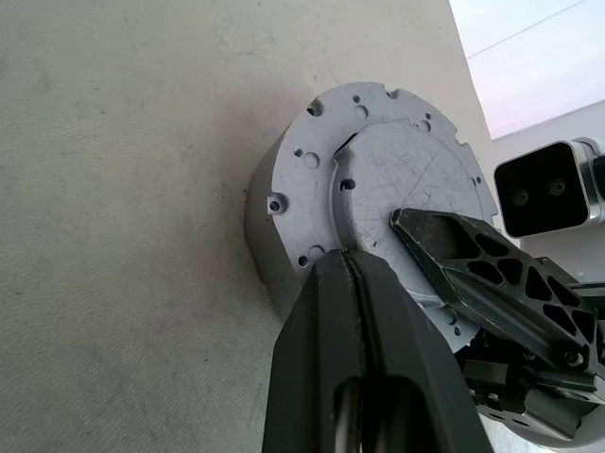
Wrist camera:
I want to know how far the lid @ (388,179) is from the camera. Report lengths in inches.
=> Depth: 4.5 inches.
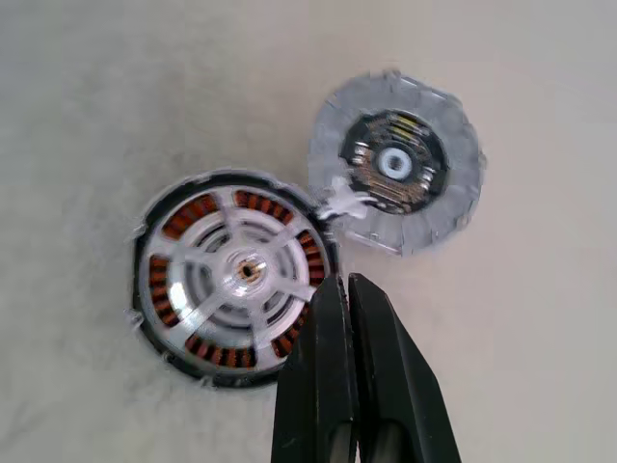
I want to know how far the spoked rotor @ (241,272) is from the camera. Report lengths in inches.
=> Depth: 6.0 inches.
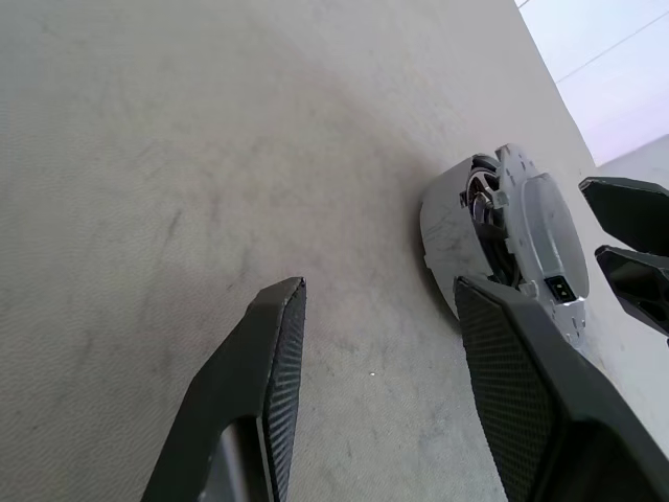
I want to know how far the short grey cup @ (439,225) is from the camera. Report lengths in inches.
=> Depth: 6.5 inches.
